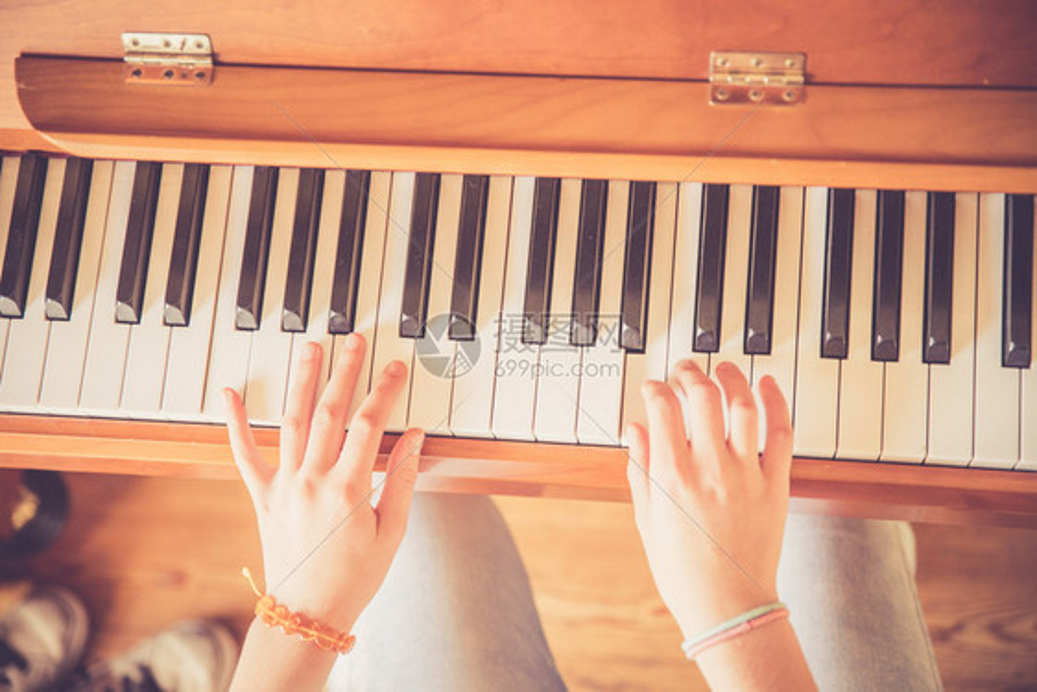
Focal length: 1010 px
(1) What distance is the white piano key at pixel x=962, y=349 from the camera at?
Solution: 0.55 m
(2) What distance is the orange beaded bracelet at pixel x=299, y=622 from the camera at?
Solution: 0.54 m
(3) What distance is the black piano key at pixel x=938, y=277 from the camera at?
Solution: 0.56 m
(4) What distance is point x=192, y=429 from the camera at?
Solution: 0.58 m
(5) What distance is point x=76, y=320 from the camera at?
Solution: 0.59 m
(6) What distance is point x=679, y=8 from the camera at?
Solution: 0.54 m
